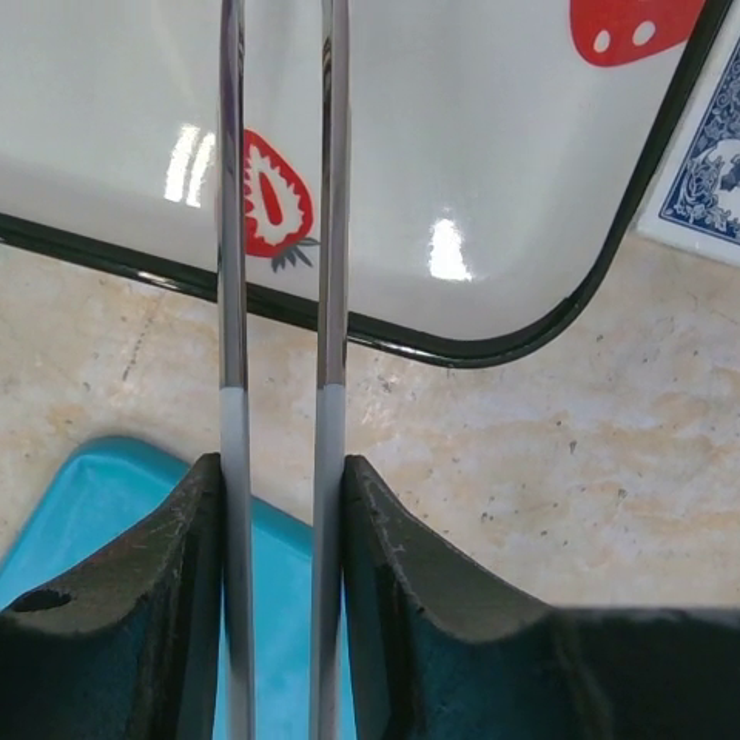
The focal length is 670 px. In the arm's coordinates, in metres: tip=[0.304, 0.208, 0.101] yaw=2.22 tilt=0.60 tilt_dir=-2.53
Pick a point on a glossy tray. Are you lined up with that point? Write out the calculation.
Glossy tray: at (51, 141)
Where the gripper would land if lowered straight down: (285, 368)
Gap right in the image: about -0.071 m
Gap up in the image: about 0.073 m
Image right, in the arm's axes = (cos(yaw), sin(yaw)) = (cos(2.22), sin(2.22)) = (-0.605, 0.797)
Image up, in the arm's axes = (-sin(yaw), cos(yaw)) = (-0.797, -0.605)
Move = gap right * image right + gap up * image up = -0.071 * (-0.605, 0.797) + 0.073 * (-0.797, -0.605) = (-0.015, -0.101) m
Target = tip + move = (0.304, 0.208) + (-0.015, -0.101) = (0.289, 0.107) m
Distance to move = sqrt((-0.015)^2 + (-0.101)^2) = 0.102 m
Lined up (within 0.02 m)? 0.102 >= 0.02, so no
